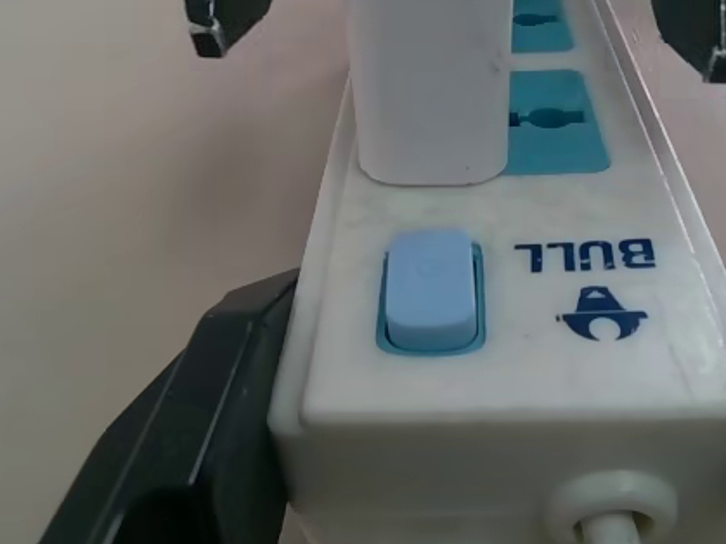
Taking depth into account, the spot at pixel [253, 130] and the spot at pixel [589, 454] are 14 cm apart.
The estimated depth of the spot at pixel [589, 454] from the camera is 8 cm.
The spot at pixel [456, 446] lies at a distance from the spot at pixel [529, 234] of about 3 cm.
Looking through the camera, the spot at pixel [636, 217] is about 9 cm away.
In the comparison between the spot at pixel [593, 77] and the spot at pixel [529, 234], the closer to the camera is the spot at pixel [529, 234].
